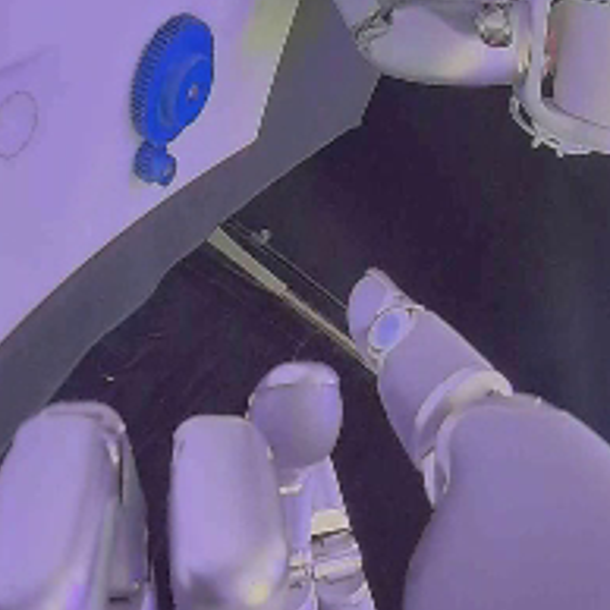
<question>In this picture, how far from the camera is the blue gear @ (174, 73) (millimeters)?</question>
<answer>The blue gear @ (174, 73) sits about 224mm away.</answer>
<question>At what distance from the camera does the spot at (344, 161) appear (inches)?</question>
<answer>It's about 41.8in away.</answer>
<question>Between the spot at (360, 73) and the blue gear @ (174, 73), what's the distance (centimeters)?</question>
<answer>That's roughly 44.4cm.</answer>
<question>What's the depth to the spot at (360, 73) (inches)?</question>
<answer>Around 23.9in.</answer>
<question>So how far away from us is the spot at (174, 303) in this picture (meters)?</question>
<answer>I'd say 0.833m.</answer>
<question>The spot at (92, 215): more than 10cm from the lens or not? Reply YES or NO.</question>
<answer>YES</answer>
